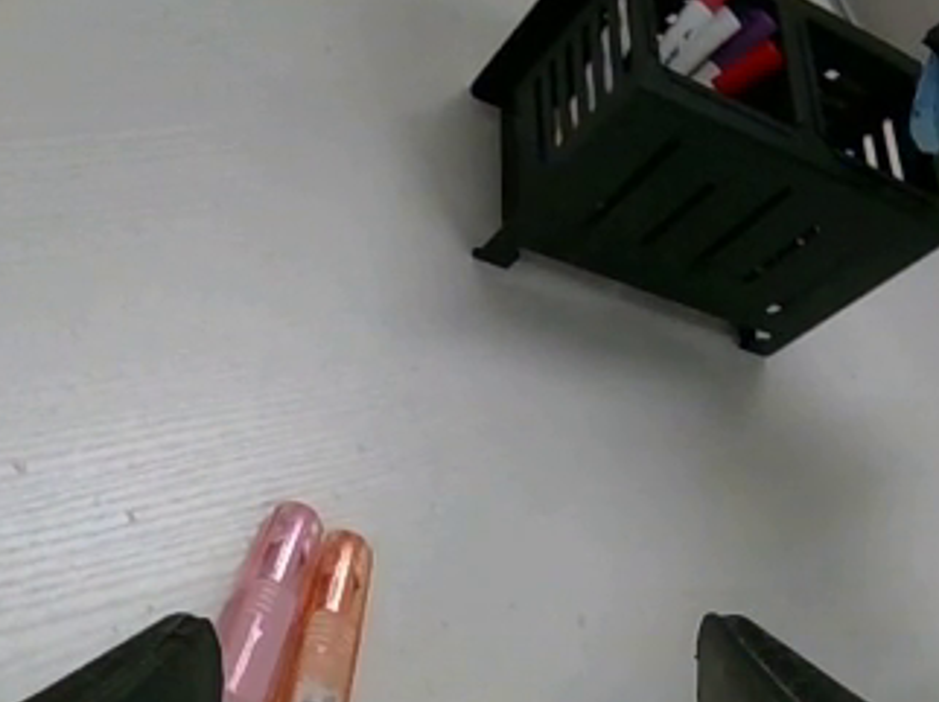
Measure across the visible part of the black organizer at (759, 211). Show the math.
Real size ~ 21.7 cm
Edges: (503, 50), (897, 271)
Size in pixels = sqrt((897 - 503)**2 + (271 - 50)**2) = 452 px
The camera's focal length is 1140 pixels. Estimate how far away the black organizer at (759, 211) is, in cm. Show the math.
Depth = focal length * real size / size in pixels = 1140 * 21.7 / 452 = 54.7 cm
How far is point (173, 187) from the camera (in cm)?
46.3
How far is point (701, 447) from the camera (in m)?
0.575
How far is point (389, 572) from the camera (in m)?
0.454
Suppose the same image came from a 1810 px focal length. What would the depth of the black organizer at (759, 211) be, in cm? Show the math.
Depth = focal length * real size / size in pixels = 1810 * 21.7 / 452 = 86.9 cm
